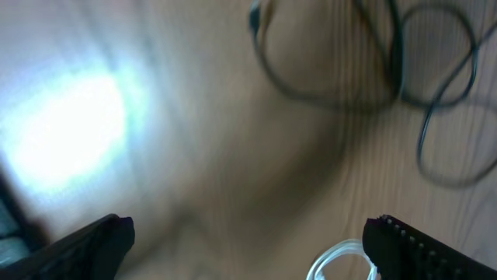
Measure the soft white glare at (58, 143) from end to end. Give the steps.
Real size ≈ 14.1 cm
Opposite edges: (26, 175), (117, 87)
Size in pixels = √((117 - 26)² + (175 - 87)²) = 127 px
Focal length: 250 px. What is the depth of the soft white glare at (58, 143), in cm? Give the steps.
Distance from the camera = focal length · real size / size in pixels = 250 · 14.1 / 127 = 27.8 cm
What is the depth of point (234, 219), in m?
0.335
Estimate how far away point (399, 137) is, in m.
0.338
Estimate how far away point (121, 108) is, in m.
0.268
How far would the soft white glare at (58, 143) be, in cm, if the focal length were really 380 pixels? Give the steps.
Distance from the camera = focal length · real size / size in pixels = 380 · 14.1 / 127 = 42.2 cm
